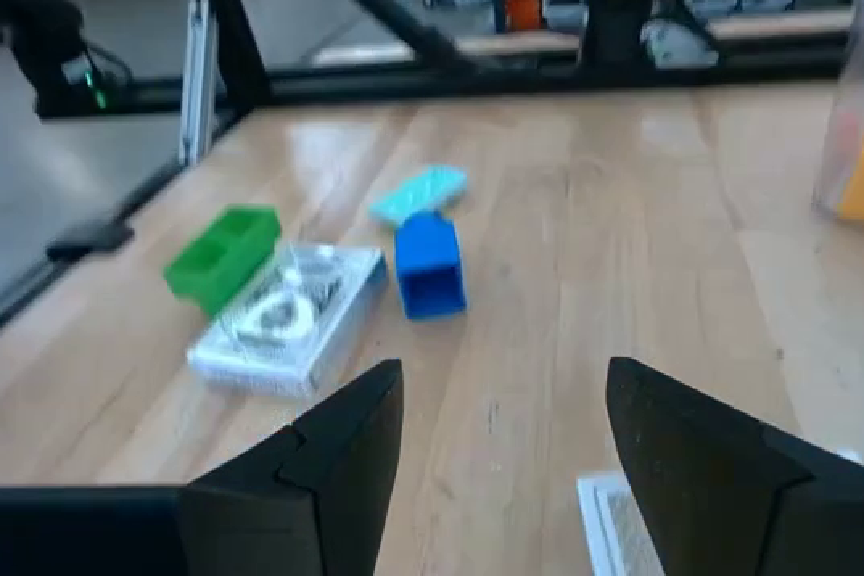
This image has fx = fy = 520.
Along the approach axis only, how far from the fingertips to the small blue brick at (427, 255)? Answer in centimetres.
15.0 centimeters

aligned with the small blue brick at (427, 255) within 2 centimeters?
no

